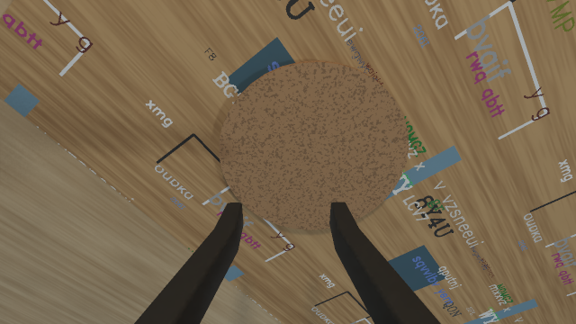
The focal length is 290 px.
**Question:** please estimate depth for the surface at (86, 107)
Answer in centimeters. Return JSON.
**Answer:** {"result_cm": 15.3}

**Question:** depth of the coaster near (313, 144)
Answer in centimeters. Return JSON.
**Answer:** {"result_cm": 15.7}

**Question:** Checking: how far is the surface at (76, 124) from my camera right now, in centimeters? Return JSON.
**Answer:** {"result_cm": 15.8}

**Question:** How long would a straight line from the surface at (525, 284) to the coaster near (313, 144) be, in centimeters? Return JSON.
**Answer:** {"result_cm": 19.8}

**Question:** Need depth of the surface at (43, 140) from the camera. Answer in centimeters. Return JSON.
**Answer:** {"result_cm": 16.4}

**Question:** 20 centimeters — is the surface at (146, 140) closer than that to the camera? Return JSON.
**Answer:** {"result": true}

